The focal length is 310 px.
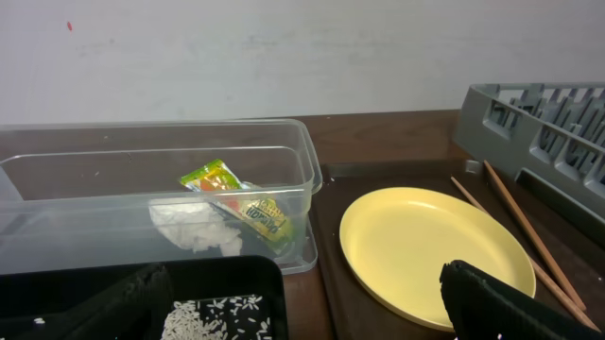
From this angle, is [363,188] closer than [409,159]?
Yes

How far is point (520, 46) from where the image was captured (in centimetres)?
64.5

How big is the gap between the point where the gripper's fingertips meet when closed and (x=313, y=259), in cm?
21.3

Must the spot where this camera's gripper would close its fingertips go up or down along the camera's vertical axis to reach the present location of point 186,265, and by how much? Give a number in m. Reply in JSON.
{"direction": "down", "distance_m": 0.044}

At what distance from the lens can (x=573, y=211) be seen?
0.355 metres

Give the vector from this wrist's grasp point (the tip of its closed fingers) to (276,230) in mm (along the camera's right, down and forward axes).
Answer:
(-24, 19, 174)

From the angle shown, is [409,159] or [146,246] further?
[409,159]

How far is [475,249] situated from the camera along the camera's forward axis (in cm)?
32.5

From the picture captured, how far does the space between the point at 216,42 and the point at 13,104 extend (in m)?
0.347

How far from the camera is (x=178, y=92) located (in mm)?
544

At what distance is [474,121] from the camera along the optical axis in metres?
0.505

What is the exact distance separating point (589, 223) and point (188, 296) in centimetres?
42.7

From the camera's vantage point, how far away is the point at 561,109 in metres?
0.535

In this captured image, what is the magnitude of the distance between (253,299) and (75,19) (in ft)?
1.620

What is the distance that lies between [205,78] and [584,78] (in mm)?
863

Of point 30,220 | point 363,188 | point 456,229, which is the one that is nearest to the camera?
point 30,220

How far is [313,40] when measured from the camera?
54.8 cm

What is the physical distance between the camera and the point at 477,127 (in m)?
0.496

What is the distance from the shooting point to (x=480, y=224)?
0.343 metres

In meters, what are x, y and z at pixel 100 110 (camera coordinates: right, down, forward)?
(-0.357, -0.105, 0.533)

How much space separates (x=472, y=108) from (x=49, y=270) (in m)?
0.580

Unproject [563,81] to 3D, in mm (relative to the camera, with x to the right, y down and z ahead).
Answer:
(609, -209, 714)

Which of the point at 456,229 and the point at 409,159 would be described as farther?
the point at 409,159

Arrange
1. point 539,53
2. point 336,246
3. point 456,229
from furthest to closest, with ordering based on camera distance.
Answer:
point 539,53, point 456,229, point 336,246

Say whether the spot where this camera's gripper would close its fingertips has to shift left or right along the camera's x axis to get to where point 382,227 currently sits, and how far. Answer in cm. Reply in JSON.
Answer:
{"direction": "right", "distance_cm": 8.9}

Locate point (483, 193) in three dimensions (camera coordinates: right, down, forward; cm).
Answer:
(24.2, 3.0, 41.3)

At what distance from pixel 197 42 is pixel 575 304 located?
0.586 m
